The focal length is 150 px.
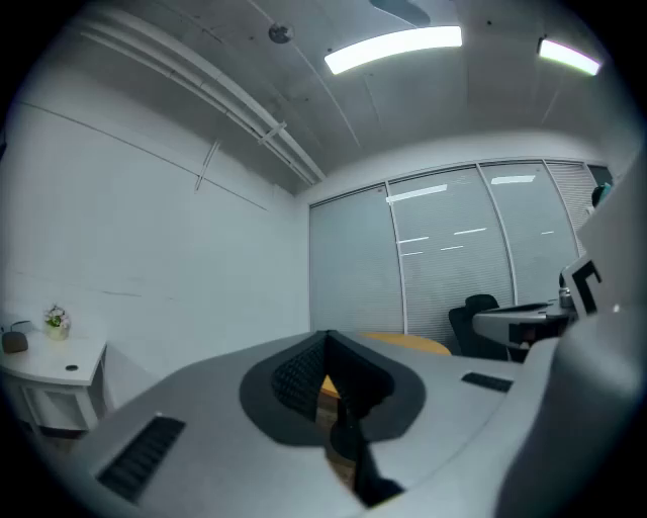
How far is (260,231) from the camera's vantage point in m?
1.521

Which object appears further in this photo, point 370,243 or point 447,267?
point 370,243

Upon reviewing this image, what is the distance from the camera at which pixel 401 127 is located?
153.5 cm

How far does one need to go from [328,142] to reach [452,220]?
6.770ft

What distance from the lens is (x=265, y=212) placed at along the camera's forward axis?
5.264 feet

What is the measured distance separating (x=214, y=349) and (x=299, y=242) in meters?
1.455

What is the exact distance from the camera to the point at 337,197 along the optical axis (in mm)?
1811

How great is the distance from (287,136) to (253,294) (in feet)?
5.225

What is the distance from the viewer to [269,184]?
1.701m

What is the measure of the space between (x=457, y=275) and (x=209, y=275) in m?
2.075

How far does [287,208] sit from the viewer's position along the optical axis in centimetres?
194.6

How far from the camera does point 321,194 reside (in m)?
1.901

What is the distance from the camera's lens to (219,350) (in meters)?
0.960

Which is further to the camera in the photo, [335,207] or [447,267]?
[335,207]

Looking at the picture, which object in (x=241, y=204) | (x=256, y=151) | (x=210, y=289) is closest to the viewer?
(x=210, y=289)

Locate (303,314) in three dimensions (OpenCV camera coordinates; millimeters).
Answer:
(-246, 645, 1715)

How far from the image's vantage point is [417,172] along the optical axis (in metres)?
1.365

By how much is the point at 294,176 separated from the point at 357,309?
6.794ft

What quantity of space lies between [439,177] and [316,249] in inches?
63.02

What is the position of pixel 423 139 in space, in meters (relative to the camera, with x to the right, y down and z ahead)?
(1.206, -1.476, 1.391)

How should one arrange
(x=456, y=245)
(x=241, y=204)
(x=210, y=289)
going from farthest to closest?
(x=241, y=204) > (x=456, y=245) > (x=210, y=289)

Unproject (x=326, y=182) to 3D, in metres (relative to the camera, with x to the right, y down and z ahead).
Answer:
(0.016, -1.024, 1.912)

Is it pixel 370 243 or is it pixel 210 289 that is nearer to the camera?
pixel 210 289
